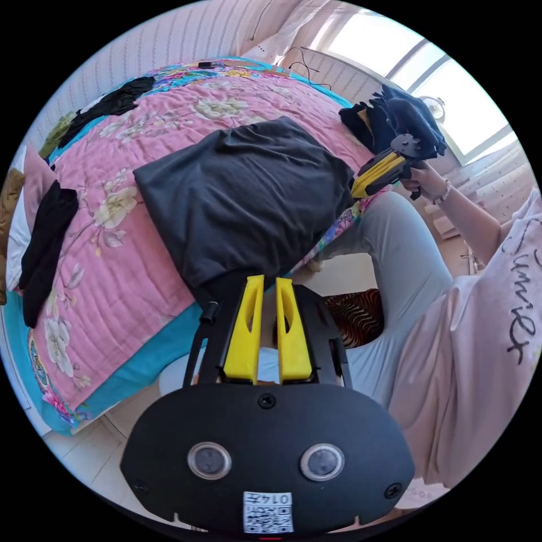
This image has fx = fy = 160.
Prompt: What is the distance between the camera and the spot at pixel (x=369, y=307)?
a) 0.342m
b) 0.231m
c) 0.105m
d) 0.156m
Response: a

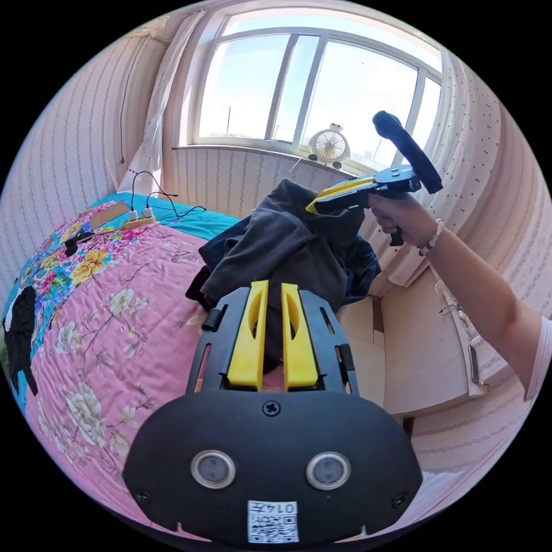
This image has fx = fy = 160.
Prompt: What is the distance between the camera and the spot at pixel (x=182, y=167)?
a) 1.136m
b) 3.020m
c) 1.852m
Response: a

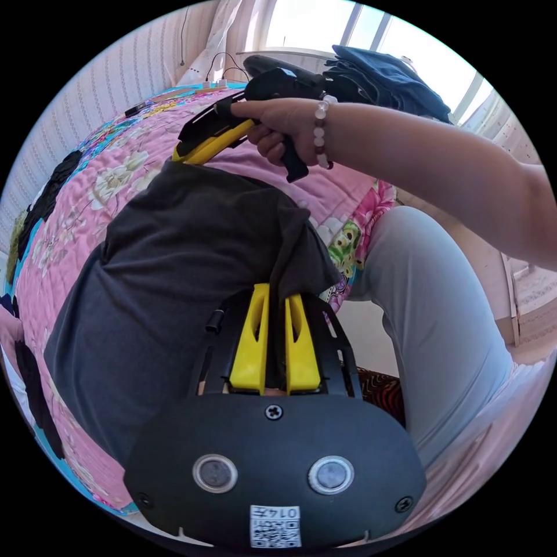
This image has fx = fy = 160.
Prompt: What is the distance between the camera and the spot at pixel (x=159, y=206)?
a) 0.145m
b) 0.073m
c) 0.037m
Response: a

